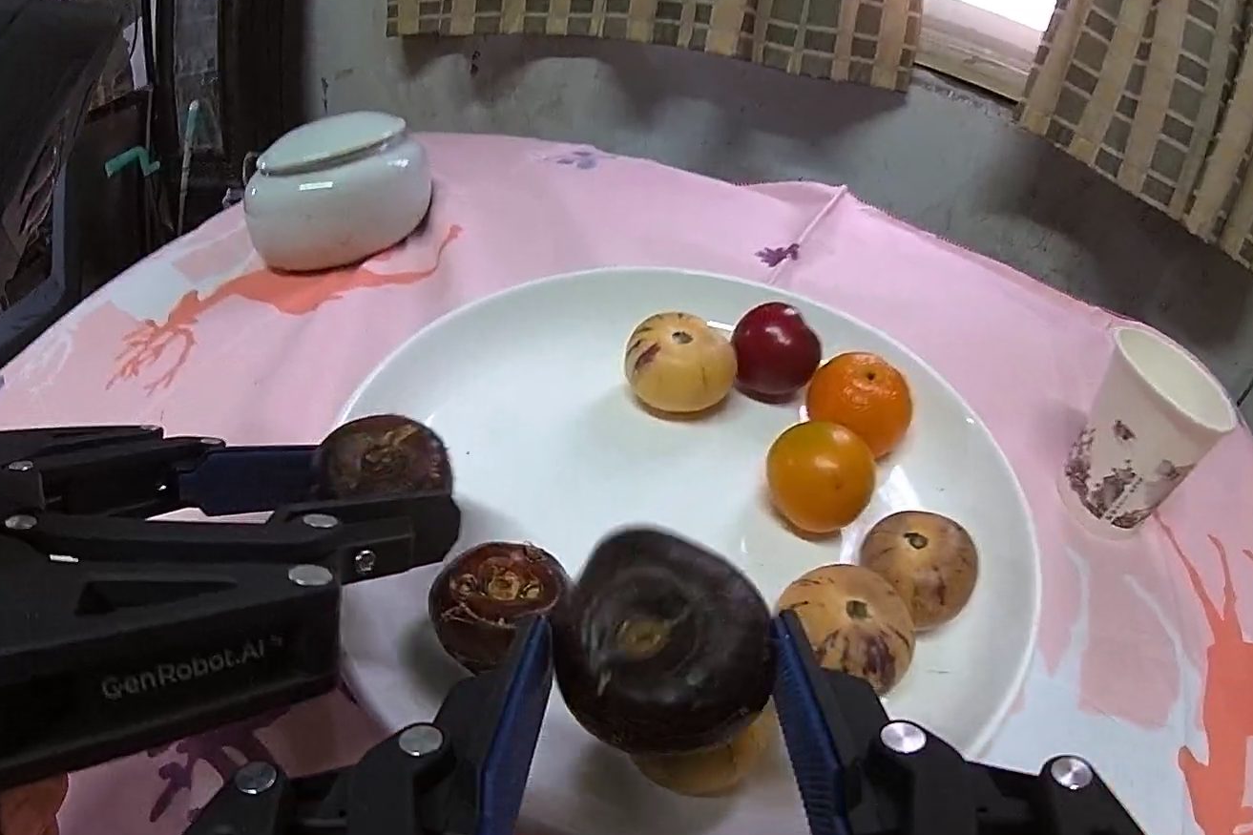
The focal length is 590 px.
- How wide should I open the fingers to get around the dark round fruit at [663, 658]? Reply in plain English.
- In reality, the dark round fruit at [663, 658] is 4.1 cm wide.
- What is the distance between the camera and the dark round fruit at [663, 658]? Reply in plain English.
- The distance between the lens and the dark round fruit at [663, 658] is 10.3 cm.
- How much distance lies between the dark round fruit at [663, 658] and the paper cup at [1157, 418], point to point? Reply in plain English.
- The estimated distance from the paper cup at [1157, 418] to the dark round fruit at [663, 658] is 22.0 cm.
